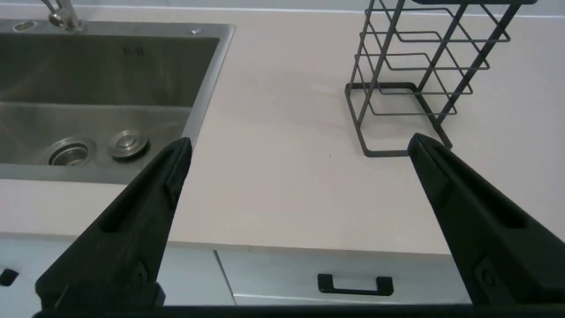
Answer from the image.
Query: Does the camera see the surface at (390, 49) from a shorter distance than the drawer handle @ (355, 284)?
Result: no
Query: From this vantage point, how far off is the surface at (122, 265)? (in cm)
Result: 7.0
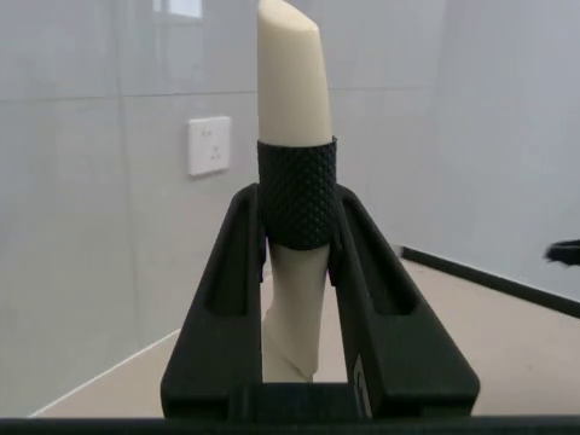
Query: Does the camera see the white wall socket @ (208, 144) from a shorter distance than the surface at (7, 138)?
Result: no
Query: From this vantage point, how far off is the surface at (87, 305)? (in cm)
Result: 50.5
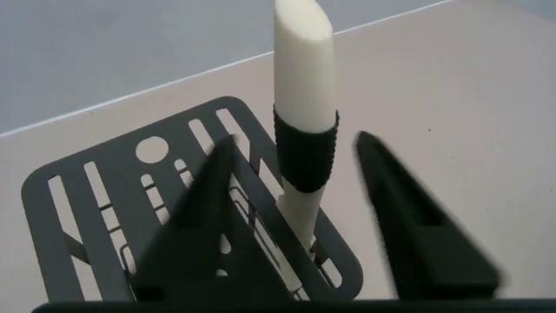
Query: Does the camera see the surface at (479, 127) from a shorter distance than the surface at (543, 68)?
Result: yes
Query: From this vantage point, how far off is the surface at (460, 164)? (in cm)
Result: 39.5
